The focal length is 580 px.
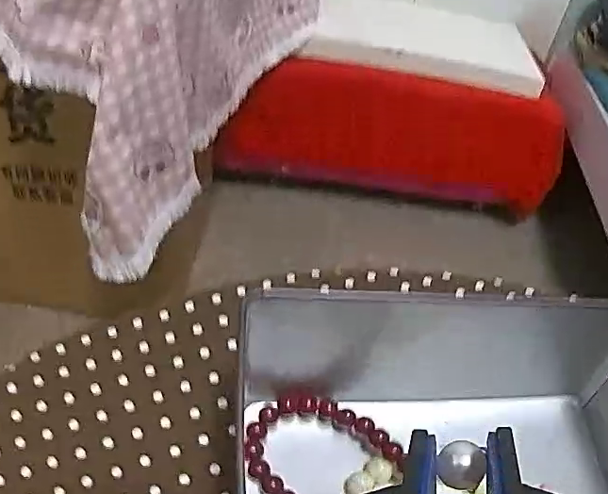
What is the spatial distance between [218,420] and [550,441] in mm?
134

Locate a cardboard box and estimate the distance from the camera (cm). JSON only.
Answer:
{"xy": [19, 177], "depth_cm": 88.6}

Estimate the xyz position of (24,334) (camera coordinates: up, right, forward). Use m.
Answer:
(-0.154, -0.570, 1.068)

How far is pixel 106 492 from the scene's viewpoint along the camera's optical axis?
0.190 meters

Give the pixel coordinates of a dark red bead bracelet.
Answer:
[294, 469]

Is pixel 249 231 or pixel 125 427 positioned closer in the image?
pixel 125 427

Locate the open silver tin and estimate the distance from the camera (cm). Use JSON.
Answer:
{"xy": [445, 349], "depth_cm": 19.2}

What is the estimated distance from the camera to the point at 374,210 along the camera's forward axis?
1.379m

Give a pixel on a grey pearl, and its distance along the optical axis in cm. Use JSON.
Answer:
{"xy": [460, 459], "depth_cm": 12.2}

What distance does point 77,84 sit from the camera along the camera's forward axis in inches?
25.63

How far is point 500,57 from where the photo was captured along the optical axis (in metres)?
1.200

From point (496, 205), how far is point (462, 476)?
1.408 m

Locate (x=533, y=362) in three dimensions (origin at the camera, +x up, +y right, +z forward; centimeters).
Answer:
(-4.3, 8.4, 20.1)

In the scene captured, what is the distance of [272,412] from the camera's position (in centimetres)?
21.0

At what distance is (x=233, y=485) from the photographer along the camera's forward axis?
197mm

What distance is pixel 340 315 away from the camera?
0.175 metres

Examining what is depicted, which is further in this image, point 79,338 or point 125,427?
point 79,338

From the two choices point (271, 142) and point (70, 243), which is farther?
point (271, 142)

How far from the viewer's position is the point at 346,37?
1.151 meters

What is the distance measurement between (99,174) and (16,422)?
492mm

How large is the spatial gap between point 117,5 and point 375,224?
871 millimetres
